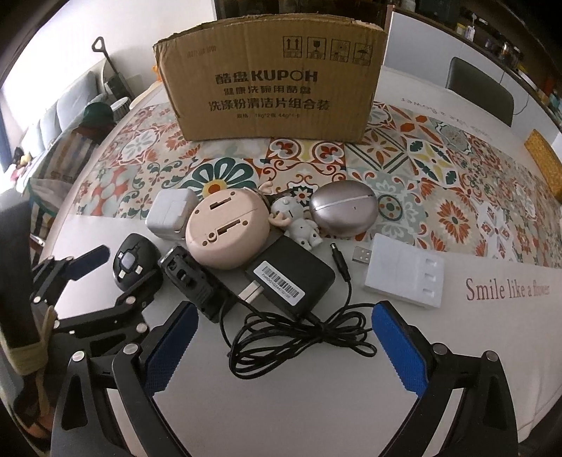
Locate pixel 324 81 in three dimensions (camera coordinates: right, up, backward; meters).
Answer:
(0.039, 0.156, -0.166)

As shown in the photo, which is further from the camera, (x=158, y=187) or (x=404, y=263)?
(x=158, y=187)

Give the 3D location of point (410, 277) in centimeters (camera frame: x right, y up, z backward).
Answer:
(10.2, -2.8, -15.3)

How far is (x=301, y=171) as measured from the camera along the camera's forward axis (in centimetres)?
22.3

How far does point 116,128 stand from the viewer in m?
0.313

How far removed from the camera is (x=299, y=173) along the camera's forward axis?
0.221 m

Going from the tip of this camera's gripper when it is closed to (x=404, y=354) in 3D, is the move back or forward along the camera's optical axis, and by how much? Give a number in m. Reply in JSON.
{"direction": "back", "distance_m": 0.058}

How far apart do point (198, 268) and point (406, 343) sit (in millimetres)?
137

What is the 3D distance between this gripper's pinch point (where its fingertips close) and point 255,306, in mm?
42

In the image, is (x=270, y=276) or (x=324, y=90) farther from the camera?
(x=324, y=90)

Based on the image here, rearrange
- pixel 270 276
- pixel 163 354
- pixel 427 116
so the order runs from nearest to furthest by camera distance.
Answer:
pixel 163 354 < pixel 270 276 < pixel 427 116

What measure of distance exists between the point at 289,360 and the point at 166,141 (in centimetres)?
32.2

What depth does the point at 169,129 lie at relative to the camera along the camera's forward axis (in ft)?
0.920

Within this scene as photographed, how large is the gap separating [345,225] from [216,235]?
101 millimetres

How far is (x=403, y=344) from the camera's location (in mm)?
73

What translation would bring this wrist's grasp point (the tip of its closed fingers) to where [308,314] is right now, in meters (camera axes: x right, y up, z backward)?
(0.015, -0.012, -0.009)

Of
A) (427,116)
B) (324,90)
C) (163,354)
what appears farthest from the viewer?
(427,116)

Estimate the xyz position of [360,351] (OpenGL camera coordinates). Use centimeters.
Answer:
(5.7, -8.2, -14.1)

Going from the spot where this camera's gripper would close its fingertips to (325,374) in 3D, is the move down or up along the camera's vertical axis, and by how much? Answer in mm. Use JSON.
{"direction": "down", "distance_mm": 63}

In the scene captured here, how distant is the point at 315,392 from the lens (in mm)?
133

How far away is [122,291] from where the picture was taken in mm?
168

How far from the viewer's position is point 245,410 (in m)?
0.127

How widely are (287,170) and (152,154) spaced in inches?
8.02

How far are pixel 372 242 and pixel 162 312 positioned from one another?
0.622 feet

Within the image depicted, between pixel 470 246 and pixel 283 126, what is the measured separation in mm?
257

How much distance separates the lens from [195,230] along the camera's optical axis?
0.520 feet

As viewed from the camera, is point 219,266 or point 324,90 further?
point 324,90
